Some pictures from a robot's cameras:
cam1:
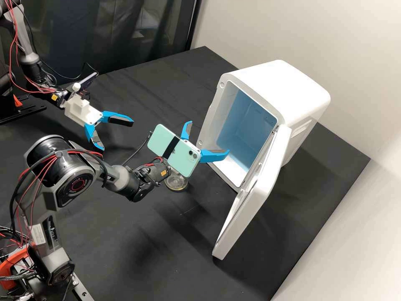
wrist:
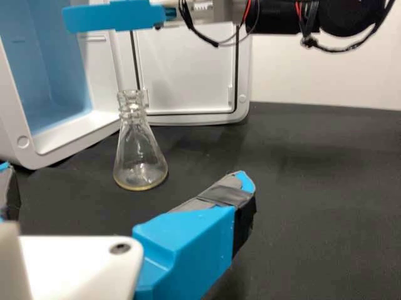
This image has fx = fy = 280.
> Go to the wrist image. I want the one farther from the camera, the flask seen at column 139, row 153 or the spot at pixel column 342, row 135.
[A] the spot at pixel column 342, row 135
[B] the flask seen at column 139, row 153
A
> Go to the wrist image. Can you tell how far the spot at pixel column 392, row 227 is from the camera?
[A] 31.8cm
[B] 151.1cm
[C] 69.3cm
A
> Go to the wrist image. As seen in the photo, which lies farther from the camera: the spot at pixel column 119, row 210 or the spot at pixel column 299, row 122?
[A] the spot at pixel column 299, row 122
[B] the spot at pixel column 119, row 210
A
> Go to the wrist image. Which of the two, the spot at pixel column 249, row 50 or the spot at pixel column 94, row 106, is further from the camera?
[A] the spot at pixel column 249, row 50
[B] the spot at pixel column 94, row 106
B
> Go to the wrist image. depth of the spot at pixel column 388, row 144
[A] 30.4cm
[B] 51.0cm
B
